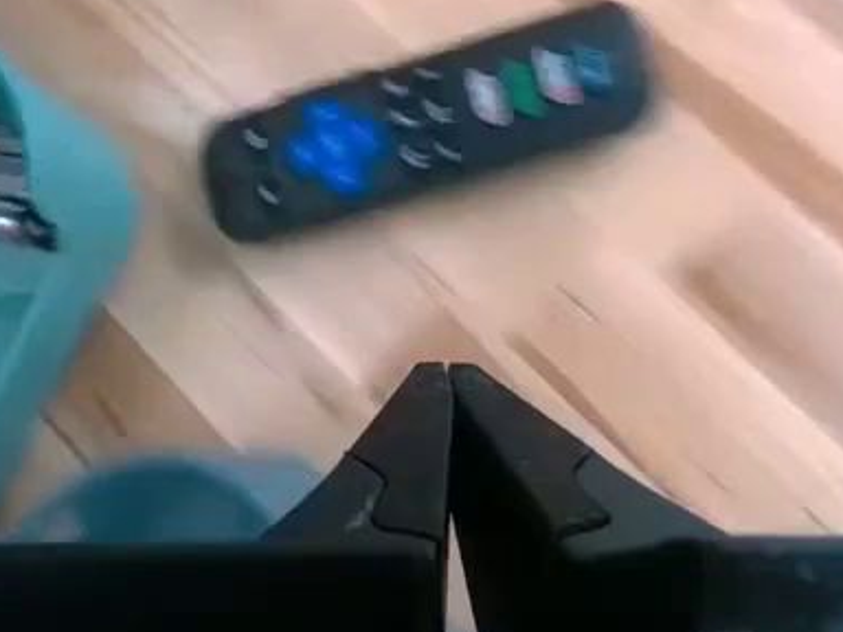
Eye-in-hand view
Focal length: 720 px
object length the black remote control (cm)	13.2
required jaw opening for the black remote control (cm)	3.7
